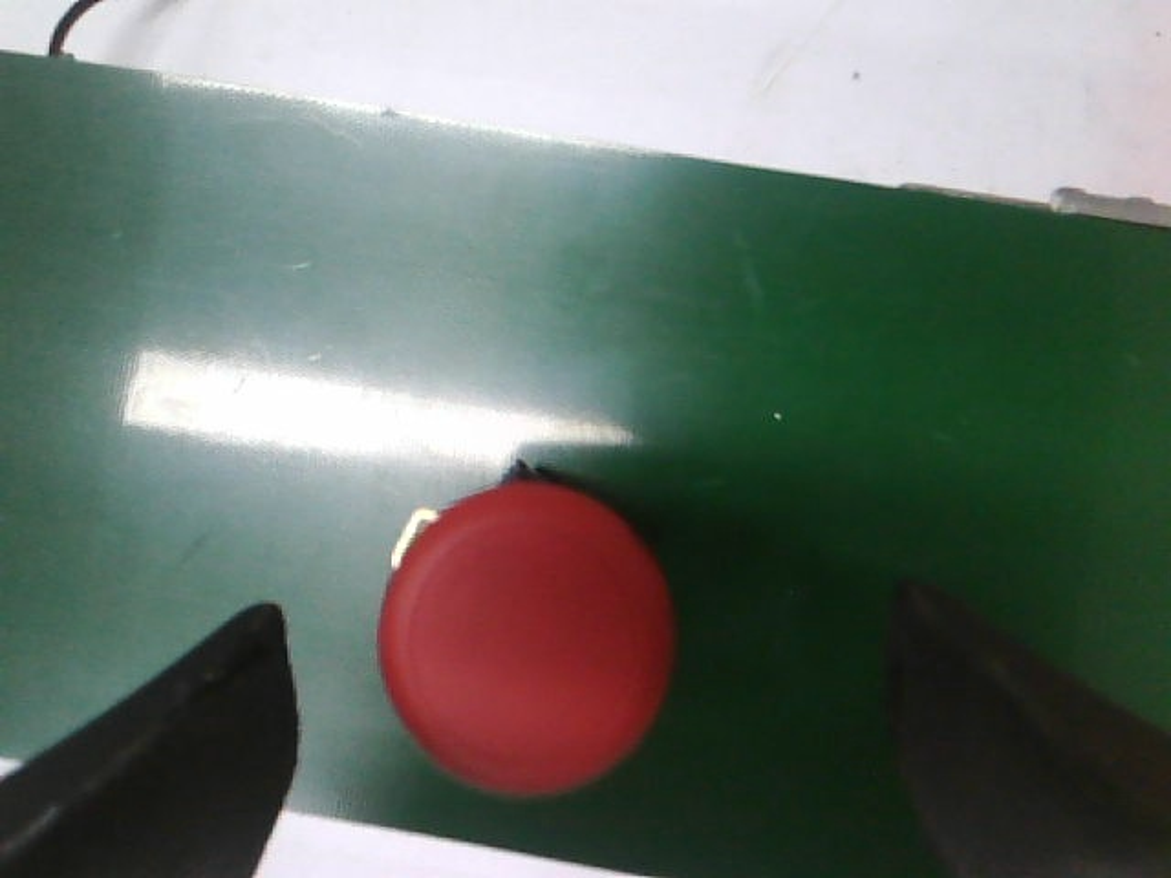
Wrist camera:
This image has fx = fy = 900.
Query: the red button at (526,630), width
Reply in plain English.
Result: I'd say 0.042 metres.
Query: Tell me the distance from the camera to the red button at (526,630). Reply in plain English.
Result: Depth: 0.128 metres.
